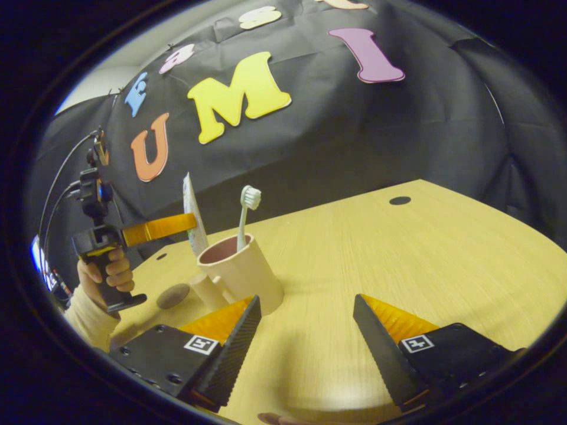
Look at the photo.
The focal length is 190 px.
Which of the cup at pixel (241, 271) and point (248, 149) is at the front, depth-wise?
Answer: the cup at pixel (241, 271)
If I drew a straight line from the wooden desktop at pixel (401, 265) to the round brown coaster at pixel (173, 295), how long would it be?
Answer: 425 mm
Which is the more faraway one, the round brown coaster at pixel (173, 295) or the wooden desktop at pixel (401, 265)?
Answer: the round brown coaster
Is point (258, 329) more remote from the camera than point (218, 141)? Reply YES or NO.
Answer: NO
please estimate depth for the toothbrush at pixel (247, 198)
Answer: 183 mm
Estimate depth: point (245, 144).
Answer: 556 mm
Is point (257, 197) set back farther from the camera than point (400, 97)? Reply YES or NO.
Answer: NO
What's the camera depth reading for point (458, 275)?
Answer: 132 mm
